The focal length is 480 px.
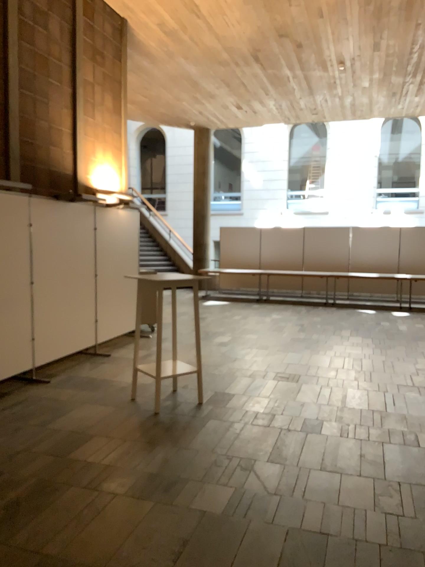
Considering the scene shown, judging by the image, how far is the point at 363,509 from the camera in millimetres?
2670

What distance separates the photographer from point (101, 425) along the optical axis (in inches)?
149

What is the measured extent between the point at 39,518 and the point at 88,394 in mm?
1950

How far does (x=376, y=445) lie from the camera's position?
3510 millimetres

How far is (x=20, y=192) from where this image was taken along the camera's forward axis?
480cm

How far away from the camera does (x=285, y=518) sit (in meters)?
2.57

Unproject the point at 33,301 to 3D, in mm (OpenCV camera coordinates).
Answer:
(-1853, 249, 4938)

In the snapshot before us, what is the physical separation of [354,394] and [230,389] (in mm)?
1183

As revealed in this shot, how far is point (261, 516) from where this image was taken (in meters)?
2.59

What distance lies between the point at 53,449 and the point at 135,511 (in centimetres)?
102

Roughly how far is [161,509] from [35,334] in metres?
2.91

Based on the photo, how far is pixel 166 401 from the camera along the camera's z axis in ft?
14.4

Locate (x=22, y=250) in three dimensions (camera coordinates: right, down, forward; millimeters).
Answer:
(-1915, -273, 4805)

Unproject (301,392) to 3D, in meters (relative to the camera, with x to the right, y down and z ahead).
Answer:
(0.86, 1.11, 4.59)

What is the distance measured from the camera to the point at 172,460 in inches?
126

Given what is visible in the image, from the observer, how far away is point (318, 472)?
10.1ft

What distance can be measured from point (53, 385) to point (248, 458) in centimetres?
234
